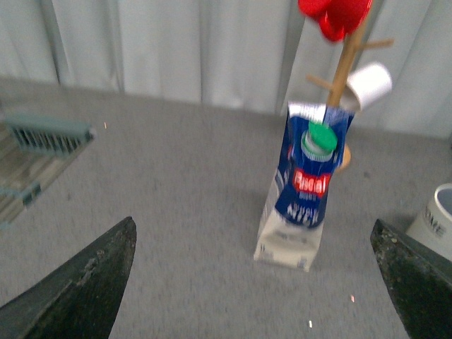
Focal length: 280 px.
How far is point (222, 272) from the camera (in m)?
0.360
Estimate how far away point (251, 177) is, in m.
0.502
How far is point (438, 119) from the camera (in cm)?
62.4
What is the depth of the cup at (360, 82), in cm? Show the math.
Physical span ≈ 6.0 cm
Edges: (353, 72), (373, 101)
Apparent span = √((373 - 353)² + (101 - 72)²) = 35 px
Distance from the camera = focal length × physical span / apparent span = 280 × 6.0 / 35 = 48.0 cm
